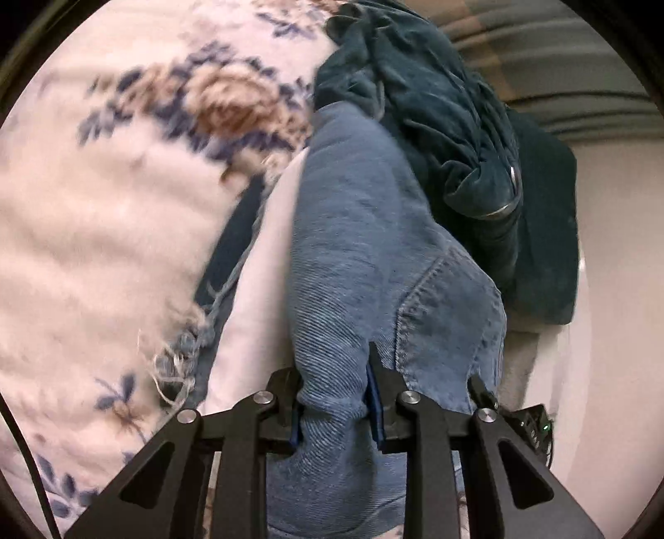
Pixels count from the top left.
Tell me the distance between the camera and the spot at pixel x=296, y=71. No need to be exact.
19 cm

Which of the spot at pixel x=417, y=257 or the spot at pixel x=517, y=168 is the shorter distance from the camera?
the spot at pixel x=417, y=257

Distance from the spot at pixel x=167, y=285 to the spot at pixel x=305, y=258? No need to be exact.
8 cm

Give me the depth of the spot at pixel x=167, y=285. No need to be exact.
12 cm

Depth to the spot at pixel x=305, y=258, please. No need to be exact.
11 cm

